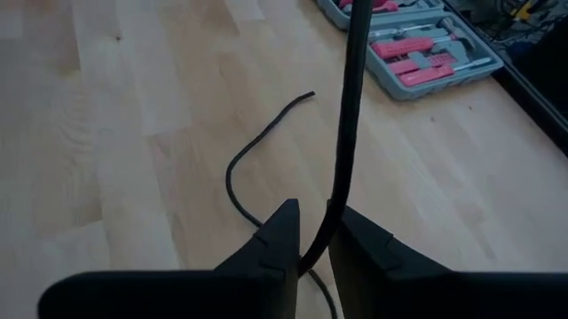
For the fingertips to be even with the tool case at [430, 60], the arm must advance 12 inches.
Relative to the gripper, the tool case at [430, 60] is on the right.
